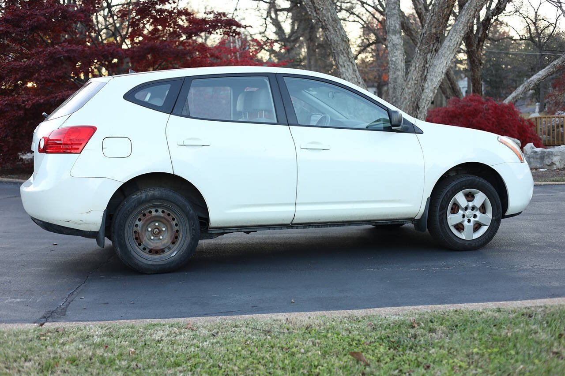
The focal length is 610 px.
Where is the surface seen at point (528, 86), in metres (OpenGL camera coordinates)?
(7.98, 3.29, -19.84)

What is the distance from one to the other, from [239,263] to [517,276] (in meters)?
2.62

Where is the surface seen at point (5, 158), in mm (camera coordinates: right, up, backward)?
(-6499, 682, -14328)

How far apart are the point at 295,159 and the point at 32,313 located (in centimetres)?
260

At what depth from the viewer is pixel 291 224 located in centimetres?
586

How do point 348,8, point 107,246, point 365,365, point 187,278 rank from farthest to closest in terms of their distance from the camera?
point 348,8 > point 107,246 > point 187,278 > point 365,365

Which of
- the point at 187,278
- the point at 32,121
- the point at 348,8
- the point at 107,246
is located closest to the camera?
the point at 187,278

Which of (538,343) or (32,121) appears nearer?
(538,343)

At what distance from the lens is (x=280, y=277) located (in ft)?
18.2

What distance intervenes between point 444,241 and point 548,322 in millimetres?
2538

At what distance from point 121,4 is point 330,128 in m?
11.2

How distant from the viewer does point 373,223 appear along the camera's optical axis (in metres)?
6.17

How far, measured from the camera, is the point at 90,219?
5363 mm

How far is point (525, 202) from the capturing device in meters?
6.50

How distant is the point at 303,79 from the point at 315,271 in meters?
1.91

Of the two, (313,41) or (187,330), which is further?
(313,41)

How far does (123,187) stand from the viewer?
18.4 ft

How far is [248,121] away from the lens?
5.76 metres

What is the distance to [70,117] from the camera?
544cm

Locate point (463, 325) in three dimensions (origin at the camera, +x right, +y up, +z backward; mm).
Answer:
(1135, -862, -3840)

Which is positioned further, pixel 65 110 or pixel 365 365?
pixel 65 110

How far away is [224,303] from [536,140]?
13.3 m

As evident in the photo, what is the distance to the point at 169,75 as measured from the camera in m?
5.75
